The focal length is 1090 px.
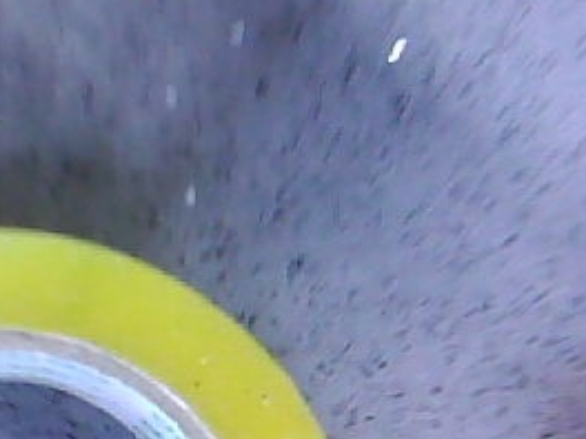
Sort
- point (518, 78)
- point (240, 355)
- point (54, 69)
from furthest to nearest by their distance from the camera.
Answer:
point (518, 78)
point (54, 69)
point (240, 355)

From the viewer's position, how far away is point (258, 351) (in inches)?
6.91

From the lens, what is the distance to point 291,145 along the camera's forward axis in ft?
0.749

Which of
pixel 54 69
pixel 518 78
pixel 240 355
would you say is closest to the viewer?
pixel 240 355

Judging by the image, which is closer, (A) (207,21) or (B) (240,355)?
(B) (240,355)

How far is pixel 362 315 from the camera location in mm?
223

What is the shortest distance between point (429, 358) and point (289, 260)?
0.035 m

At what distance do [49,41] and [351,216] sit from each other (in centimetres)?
7.1

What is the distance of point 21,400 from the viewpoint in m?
0.203

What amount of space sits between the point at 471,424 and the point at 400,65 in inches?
3.03

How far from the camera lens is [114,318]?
16.9 cm

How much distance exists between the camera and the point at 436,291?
0.749 feet

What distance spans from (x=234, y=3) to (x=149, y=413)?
0.097 meters

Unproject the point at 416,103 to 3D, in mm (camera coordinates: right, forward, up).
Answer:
(26, 237, 25)

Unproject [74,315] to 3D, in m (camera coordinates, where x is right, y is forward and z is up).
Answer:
(-0.034, 0.168, -0.015)

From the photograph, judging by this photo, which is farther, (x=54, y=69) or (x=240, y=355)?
(x=54, y=69)

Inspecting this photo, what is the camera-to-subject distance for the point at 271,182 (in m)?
0.225

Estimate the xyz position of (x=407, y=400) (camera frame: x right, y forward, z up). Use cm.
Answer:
(2.3, 22.1, -3.6)

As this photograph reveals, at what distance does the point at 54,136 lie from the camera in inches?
8.49

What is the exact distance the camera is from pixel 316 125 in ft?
0.757

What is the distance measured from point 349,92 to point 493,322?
0.057m
